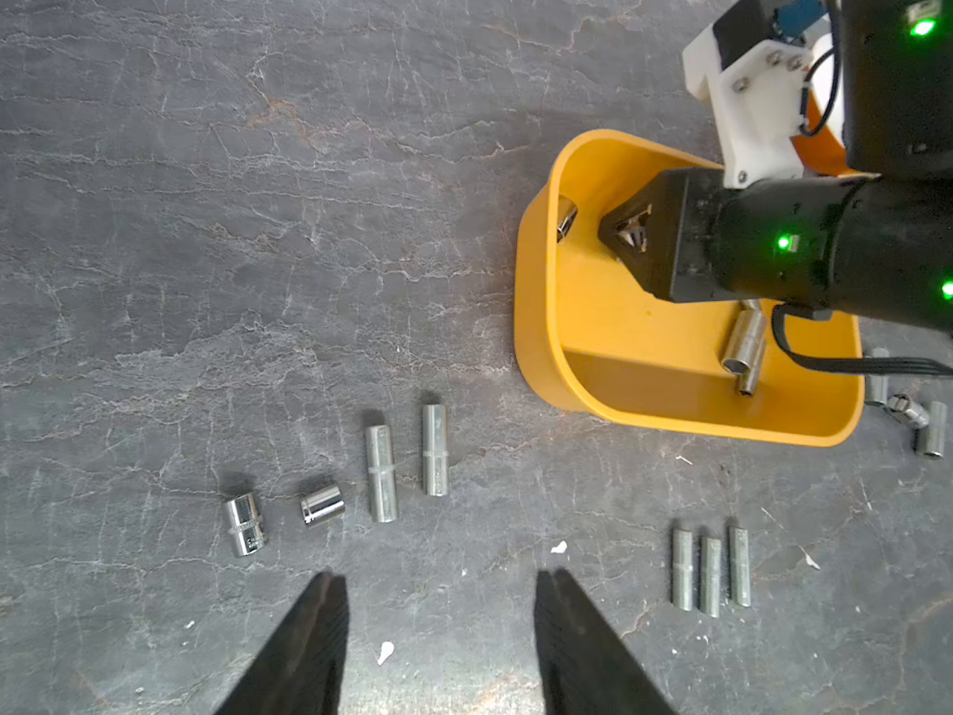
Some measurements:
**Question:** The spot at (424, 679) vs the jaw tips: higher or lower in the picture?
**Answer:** lower

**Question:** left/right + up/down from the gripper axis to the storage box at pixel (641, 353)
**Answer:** right 14.6 centimeters, down 7.8 centimeters

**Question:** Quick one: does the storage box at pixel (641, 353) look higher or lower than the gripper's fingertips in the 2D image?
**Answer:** higher

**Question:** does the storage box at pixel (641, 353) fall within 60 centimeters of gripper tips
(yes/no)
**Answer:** yes

